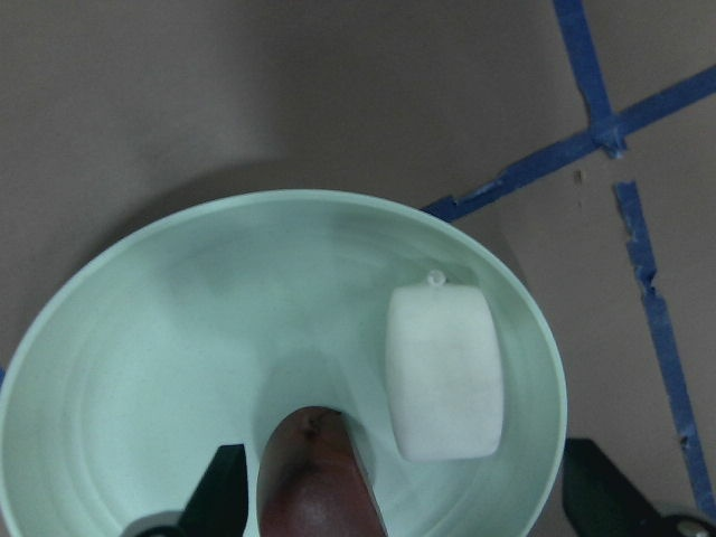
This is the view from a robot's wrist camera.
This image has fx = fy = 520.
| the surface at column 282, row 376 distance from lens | 19.3 cm |
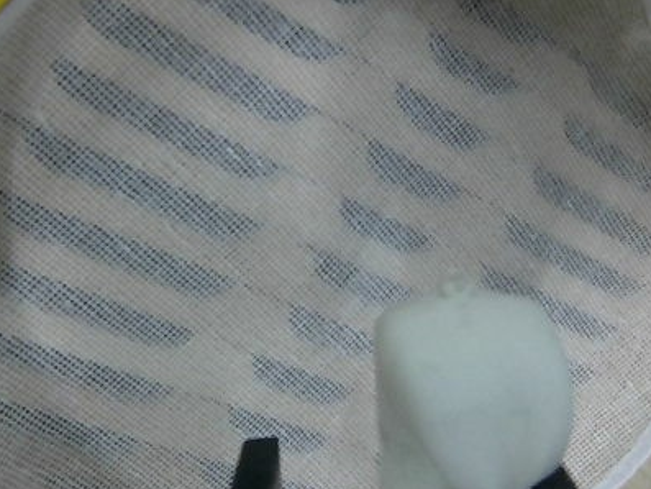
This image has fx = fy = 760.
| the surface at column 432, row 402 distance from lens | 15.6 cm |
